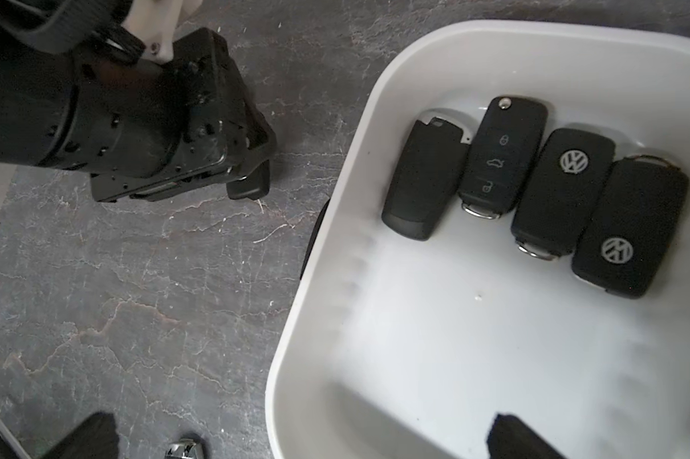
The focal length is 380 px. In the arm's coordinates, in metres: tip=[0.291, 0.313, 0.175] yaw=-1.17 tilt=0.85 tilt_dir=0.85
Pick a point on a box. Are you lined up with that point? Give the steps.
Box: at (463, 343)
Going straight down, the gripper lands at: (425, 372)
Offset right in the picture ≈ 0.023 m
Offset up in the picture ≈ 0.016 m
Picture right, in the arm's axes = (cos(yaw), sin(yaw)) = (cos(-1.17), sin(-1.17)) = (0.390, -0.921)
Picture up, in the arm's axes = (-sin(yaw), cos(yaw)) = (0.921, 0.390)
Move = offset right × picture right + offset up × picture up = 0.023 × (0.390, -0.921) + 0.016 × (0.921, 0.390) = (0.024, -0.015) m
New position = tip + move = (0.291, 0.313) + (0.024, -0.015) = (0.315, 0.298) m
Distance to move = √(0.024² + (-0.015)²) = 0.028 m
Lined up (within 0.02 m)? 0.028 ≥ 0.02, so no
